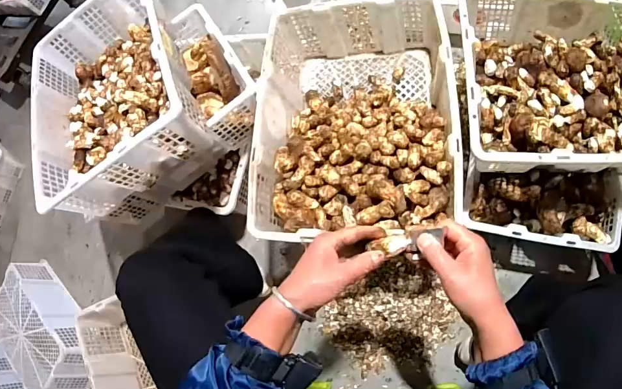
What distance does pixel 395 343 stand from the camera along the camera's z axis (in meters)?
0.846

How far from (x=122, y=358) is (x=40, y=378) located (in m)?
0.362

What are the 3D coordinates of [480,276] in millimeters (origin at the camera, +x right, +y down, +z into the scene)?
(177, 88, 382)

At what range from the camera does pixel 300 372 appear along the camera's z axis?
0.417 metres

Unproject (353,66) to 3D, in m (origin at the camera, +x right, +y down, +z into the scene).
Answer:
(0.102, -0.297, 0.889)

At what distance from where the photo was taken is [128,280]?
0.491 m

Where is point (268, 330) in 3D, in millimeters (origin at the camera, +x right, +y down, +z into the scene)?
(-45, 149, 413)

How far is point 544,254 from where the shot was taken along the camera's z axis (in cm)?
81.6

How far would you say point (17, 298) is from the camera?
1067mm

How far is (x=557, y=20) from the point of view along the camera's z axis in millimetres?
666

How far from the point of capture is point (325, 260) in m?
0.426

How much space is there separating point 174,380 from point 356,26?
0.757 m

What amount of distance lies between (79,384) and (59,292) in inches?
13.07

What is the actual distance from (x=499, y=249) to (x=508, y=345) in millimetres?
527

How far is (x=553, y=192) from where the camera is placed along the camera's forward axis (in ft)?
2.323

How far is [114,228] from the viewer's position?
3.846ft

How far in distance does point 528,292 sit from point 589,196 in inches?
9.33
